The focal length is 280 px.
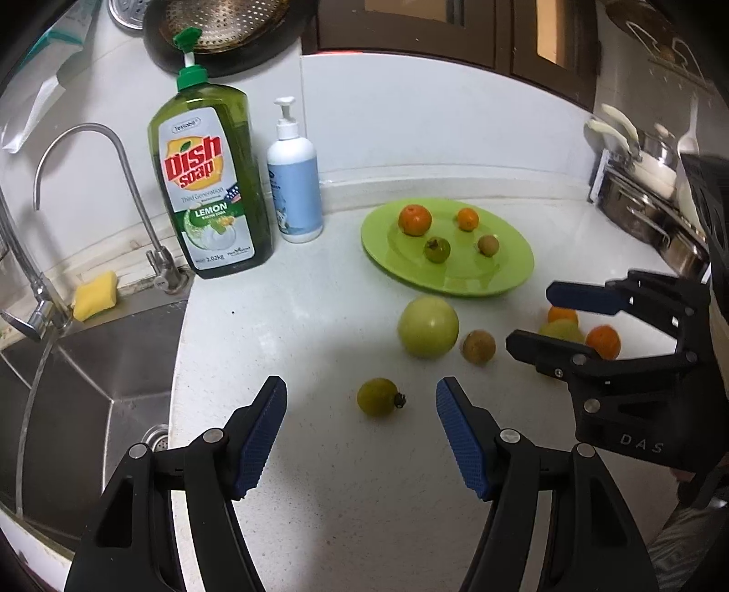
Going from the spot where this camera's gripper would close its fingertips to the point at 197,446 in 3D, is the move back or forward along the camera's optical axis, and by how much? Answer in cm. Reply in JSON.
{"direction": "back", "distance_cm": 6.4}

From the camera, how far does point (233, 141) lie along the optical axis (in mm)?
215

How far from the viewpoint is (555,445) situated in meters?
0.161

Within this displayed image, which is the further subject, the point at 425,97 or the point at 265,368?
the point at 425,97

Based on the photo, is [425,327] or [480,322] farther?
[480,322]

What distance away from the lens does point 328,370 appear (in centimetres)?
22.1

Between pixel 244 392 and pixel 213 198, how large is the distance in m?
0.191

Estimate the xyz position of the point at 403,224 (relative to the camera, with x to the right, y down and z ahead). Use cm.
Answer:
(5.3, -10.7, 34.0)

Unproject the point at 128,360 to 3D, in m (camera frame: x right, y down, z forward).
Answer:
(-0.387, 0.085, 0.341)

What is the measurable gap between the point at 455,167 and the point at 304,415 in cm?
45.0

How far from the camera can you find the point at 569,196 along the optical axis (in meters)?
0.511

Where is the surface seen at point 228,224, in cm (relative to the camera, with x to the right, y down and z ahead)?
(-14.1, -9.1, 26.6)

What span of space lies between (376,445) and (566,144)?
2.287 ft

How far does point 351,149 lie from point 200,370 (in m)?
0.352

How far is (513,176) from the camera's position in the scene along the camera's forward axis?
1.480ft

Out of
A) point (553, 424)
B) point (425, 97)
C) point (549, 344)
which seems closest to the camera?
point (549, 344)

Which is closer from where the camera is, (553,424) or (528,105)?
(553,424)

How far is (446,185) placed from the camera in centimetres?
43.2

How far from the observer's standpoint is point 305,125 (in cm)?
32.2

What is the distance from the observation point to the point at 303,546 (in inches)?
4.91

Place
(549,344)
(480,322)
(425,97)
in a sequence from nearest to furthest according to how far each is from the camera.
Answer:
1. (549,344)
2. (480,322)
3. (425,97)

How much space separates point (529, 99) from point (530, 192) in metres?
0.206

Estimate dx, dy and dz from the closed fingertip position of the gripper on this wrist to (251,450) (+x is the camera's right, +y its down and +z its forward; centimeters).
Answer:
(-3.4, 0.9, -5.6)

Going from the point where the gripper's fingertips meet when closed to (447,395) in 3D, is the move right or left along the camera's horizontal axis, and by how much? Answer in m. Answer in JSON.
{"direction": "right", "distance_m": 0.034}

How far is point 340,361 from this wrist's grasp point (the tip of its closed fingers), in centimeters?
9.9

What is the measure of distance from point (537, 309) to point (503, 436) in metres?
0.245

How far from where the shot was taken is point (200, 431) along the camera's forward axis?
0.585 feet
